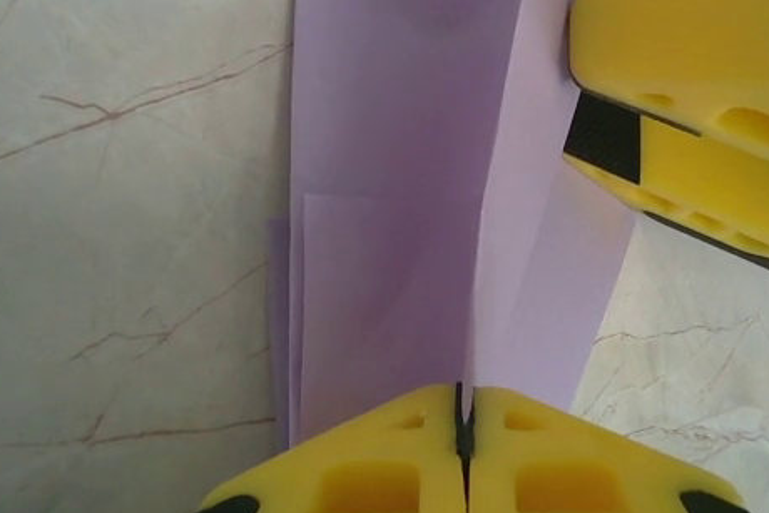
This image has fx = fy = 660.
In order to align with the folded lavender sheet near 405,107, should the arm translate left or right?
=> left
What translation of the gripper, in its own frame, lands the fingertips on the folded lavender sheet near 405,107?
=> 1.0 centimetres to the left, 3.2 centimetres up and 4.1 centimetres forward
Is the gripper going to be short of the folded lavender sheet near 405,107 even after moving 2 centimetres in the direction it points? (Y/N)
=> Y
